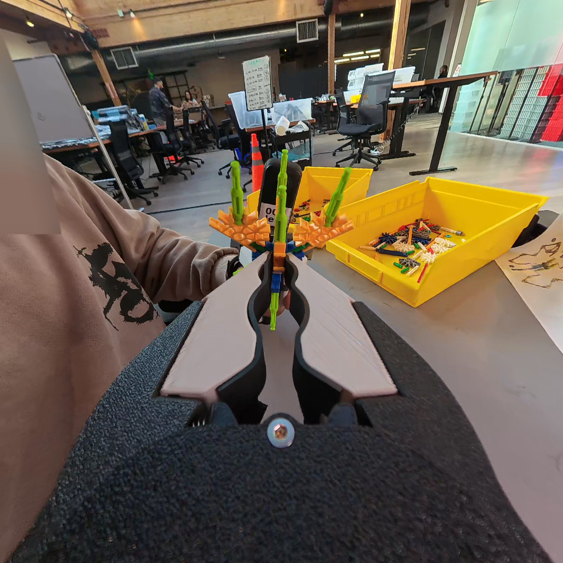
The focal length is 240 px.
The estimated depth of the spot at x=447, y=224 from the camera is 53.4 centimetres.
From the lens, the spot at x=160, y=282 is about 41.2 centimetres away.
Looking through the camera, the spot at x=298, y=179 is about 27.9 centimetres away.
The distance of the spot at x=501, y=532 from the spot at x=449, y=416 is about 2.0 centimetres.
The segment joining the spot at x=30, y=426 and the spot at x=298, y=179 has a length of 33.2 centimetres.
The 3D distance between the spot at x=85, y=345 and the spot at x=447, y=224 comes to 66.8 centimetres.
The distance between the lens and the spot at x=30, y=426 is 18.7 centimetres.
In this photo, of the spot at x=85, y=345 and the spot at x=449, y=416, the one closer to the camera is the spot at x=449, y=416.
